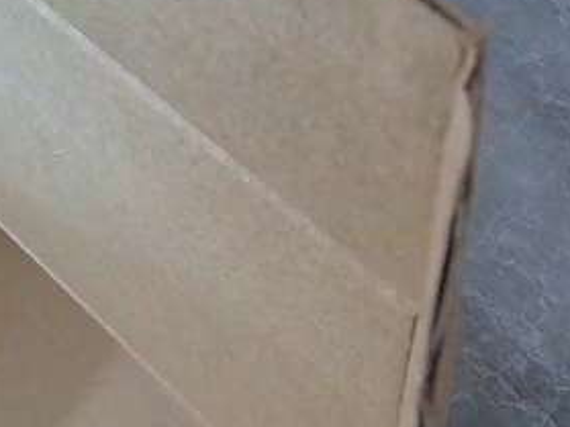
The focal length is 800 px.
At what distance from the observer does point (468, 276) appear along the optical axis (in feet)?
0.805

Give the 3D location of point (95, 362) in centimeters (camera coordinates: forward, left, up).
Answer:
(27.4, 6.1, -4.9)

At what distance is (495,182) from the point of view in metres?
0.249

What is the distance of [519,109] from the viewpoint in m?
0.252

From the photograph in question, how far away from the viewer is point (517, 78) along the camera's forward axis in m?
0.254

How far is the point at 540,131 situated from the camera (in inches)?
9.76

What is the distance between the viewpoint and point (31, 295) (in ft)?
0.945

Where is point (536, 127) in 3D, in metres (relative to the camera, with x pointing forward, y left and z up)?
(0.249, -0.080, 0.028)

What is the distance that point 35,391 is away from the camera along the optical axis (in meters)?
0.279

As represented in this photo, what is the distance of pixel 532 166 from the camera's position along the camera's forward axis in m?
0.246

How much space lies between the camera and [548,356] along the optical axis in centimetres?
23.2

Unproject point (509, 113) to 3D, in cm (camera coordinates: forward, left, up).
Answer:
(25.3, -7.3, 3.3)
